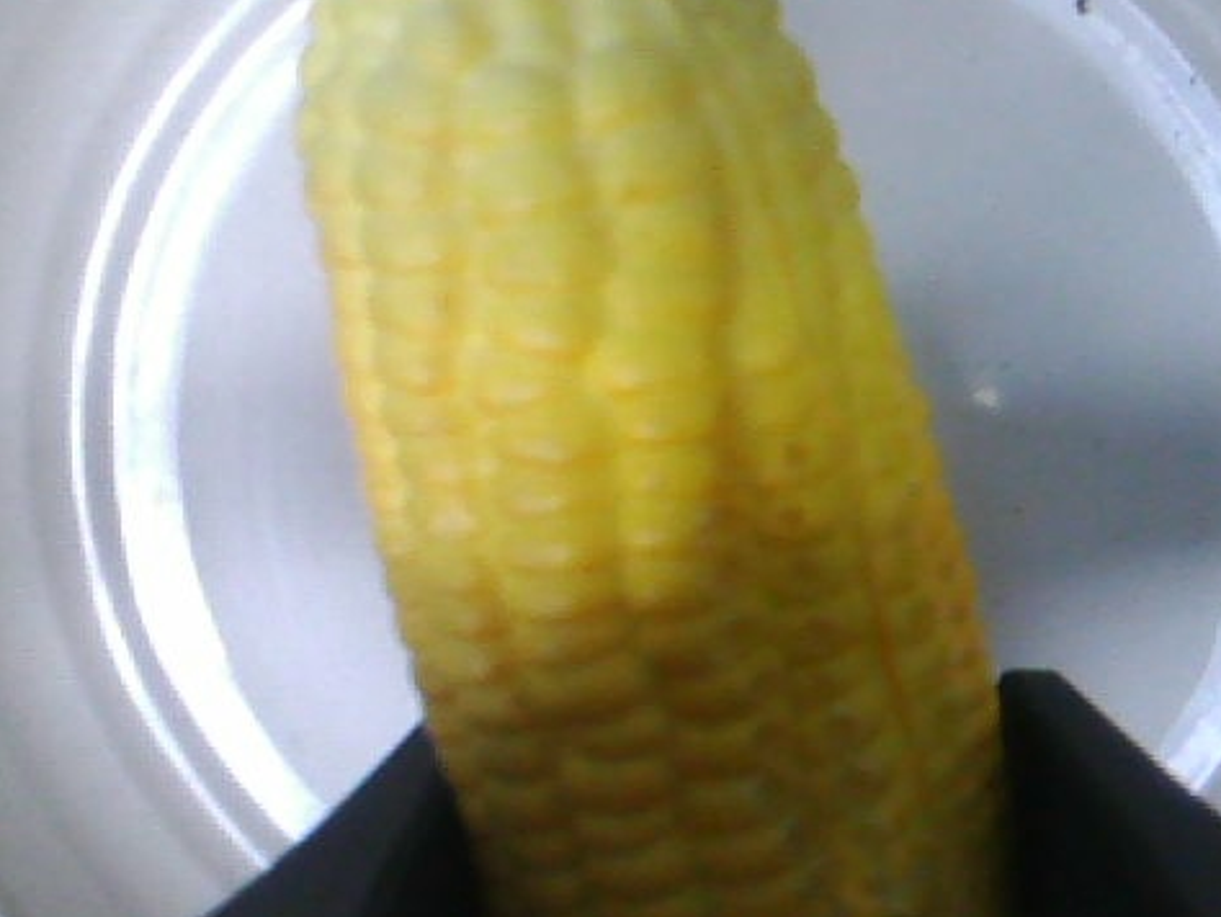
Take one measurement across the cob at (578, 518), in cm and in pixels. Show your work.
True size ≈ 4.2 cm
Opposite edges: (385, 560), (934, 442)
Apparent size = √((934 - 385)² + (560 - 442)²) = 562 px
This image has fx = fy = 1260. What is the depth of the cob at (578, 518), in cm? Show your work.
Depth = focal length · true size / apparent size = 1260 · 4.2 / 562 = 9.4 cm
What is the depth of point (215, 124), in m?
0.152
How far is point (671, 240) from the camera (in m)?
0.083
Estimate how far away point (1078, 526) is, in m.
0.161
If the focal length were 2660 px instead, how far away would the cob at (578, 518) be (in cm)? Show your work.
Depth = focal length · true size / apparent size = 2660 · 4.2 / 562 = 19.9 cm
